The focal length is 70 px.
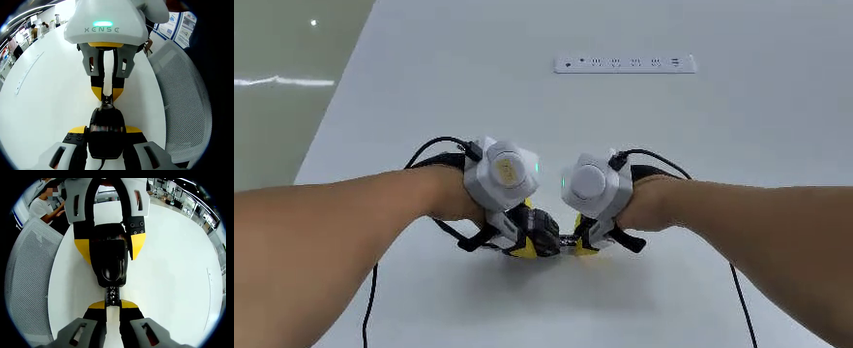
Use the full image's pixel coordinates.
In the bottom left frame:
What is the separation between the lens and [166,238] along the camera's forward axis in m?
0.17

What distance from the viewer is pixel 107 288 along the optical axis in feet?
0.39

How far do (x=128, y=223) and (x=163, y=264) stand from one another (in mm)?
126

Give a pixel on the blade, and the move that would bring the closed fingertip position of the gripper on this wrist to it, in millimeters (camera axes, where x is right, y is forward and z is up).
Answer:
(112, 293), offset (-7, -9, 16)

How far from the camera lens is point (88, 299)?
128 mm

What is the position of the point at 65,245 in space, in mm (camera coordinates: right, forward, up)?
(-153, 191, 63)

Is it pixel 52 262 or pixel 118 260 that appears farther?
pixel 52 262

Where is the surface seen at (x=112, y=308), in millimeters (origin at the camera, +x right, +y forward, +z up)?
(-3, 118, -78)

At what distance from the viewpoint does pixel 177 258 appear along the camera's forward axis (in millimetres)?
147

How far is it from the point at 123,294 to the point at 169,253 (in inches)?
6.02

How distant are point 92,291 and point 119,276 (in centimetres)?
7.6

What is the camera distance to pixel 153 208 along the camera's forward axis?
0.26 metres

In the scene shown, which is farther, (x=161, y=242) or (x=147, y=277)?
(x=161, y=242)

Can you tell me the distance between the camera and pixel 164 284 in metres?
0.13

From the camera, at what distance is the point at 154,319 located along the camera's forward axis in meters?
0.10

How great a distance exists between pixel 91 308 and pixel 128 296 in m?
0.07

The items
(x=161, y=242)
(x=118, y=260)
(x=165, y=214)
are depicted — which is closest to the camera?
(x=118, y=260)

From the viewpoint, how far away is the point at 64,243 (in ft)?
0.64
